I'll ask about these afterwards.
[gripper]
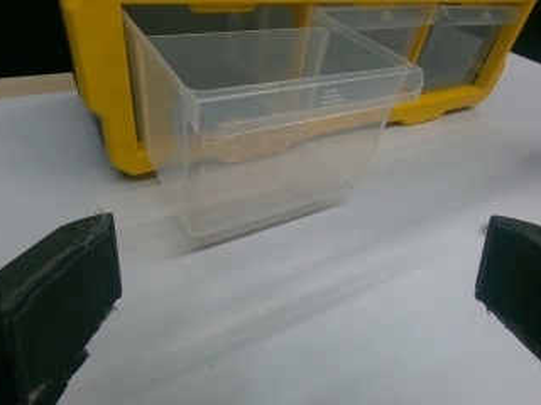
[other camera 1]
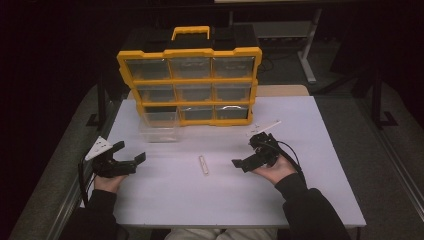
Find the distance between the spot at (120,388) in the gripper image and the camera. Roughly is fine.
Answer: 150 millimeters
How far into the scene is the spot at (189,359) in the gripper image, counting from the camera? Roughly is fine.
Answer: 163 millimeters
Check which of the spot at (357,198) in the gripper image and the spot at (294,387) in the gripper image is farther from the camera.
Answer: the spot at (357,198) in the gripper image
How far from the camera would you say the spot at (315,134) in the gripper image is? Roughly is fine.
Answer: 190 millimeters
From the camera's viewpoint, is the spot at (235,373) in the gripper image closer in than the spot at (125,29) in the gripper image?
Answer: yes
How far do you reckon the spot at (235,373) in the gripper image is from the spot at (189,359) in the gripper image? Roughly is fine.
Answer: 21 millimeters
